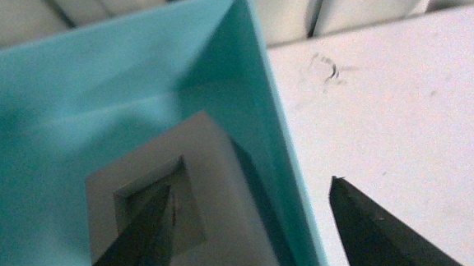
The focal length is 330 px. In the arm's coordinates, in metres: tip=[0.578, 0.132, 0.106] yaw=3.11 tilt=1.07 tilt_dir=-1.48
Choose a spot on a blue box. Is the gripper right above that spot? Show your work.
Blue box: pixel (43, 111)
Where the gripper would land: (258, 235)
Error right in the picture ≈ -0.201 m
Error up in the picture ≈ 0.127 m
Picture right, in the arm's axes = (cos(yaw), sin(yaw)) = (cos(3.11), sin(3.11)) = (-1.000, 0.032)
Picture up, in the arm's axes = (-sin(yaw), cos(yaw)) = (-0.032, -1.000)
Move = error right × picture right + error up × picture up = -0.201 × (-1.000, 0.032) + 0.127 × (-0.032, -1.000) = (0.197, -0.133) m
New position = tip + move = (0.578, 0.132) + (0.197, -0.133) = (0.775, -0.001) m
Length of the move = √(0.197² + (-0.133)²) = 0.238 m
Lined up (within 0.02 m)? 0.238 ≥ 0.02, so no
